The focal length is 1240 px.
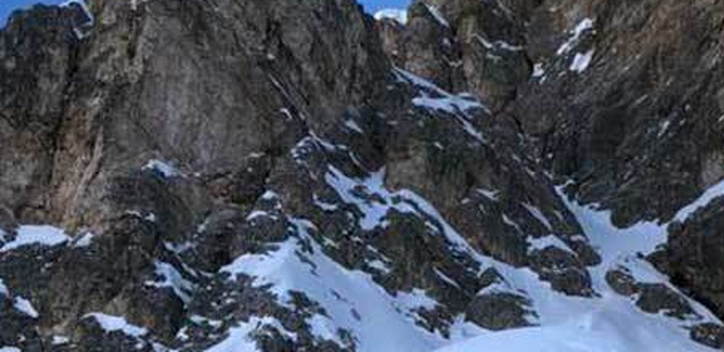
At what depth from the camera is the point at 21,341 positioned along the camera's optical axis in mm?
75051

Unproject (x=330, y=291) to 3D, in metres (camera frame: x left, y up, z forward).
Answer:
(1.77, -6.62, 70.79)

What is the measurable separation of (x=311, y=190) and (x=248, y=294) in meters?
11.6

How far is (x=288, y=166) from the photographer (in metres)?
79.6

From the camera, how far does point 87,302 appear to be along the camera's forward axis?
246 feet

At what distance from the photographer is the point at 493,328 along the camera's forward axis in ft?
244

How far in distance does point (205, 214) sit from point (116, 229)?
5974 mm

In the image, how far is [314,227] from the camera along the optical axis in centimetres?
7629

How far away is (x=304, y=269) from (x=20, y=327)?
59.6 feet

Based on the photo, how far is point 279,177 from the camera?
78.7 m

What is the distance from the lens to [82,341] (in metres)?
72.3

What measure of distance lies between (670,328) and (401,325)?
1758 centimetres

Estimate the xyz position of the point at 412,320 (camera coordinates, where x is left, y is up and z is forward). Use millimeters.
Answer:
(-2991, -8557, 72786)

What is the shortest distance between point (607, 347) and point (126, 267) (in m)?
50.3

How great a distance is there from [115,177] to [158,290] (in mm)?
9288

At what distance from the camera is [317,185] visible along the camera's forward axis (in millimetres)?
78619

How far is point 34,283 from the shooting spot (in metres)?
77.9

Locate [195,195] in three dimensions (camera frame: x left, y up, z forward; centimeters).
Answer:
(1057, -127, 8027)
